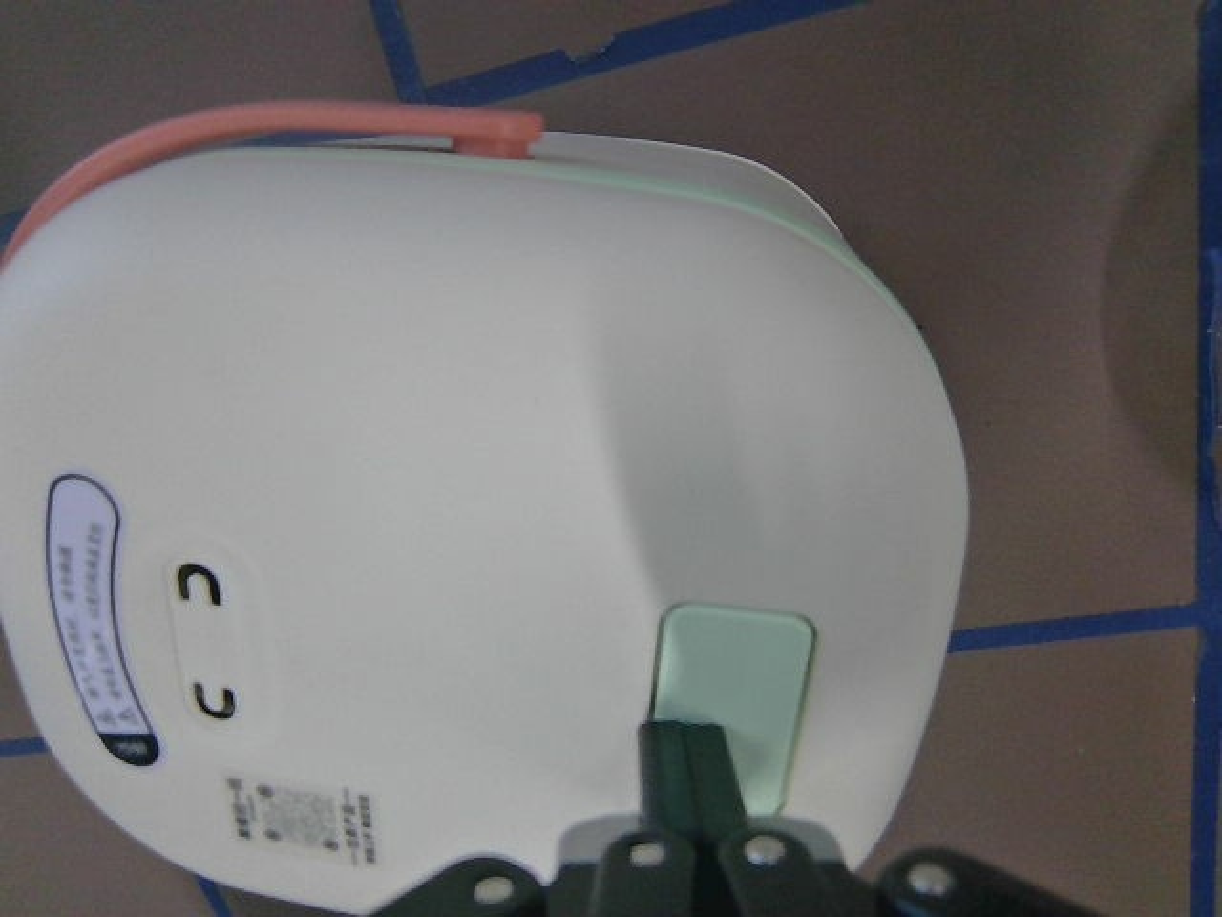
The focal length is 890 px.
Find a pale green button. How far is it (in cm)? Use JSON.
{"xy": [732, 663], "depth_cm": 14.5}
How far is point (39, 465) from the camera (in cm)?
15.1
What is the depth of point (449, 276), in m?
0.135
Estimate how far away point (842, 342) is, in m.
0.136
